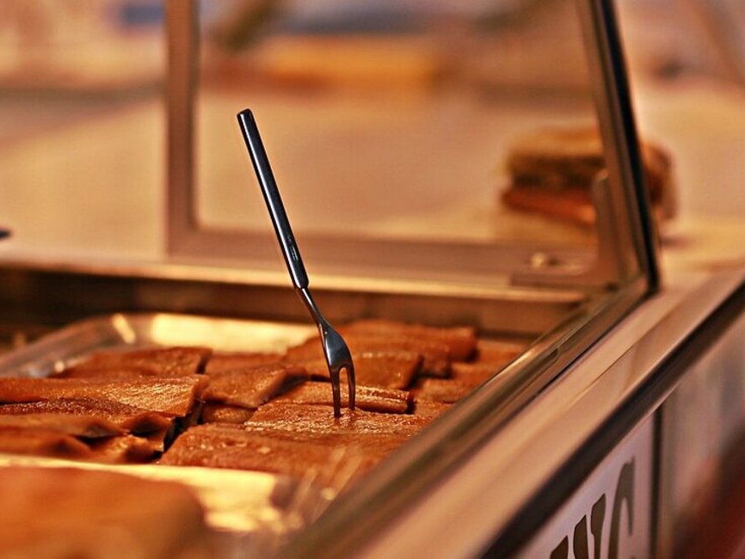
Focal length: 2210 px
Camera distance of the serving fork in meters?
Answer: 1.32 metres
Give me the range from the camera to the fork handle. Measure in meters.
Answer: 1.29 metres
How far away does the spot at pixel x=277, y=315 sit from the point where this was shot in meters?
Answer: 1.66 metres
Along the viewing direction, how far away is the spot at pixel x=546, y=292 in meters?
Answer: 1.60 metres
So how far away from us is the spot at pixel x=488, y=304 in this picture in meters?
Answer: 1.60 metres
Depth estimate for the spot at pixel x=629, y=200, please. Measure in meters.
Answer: 1.54 metres
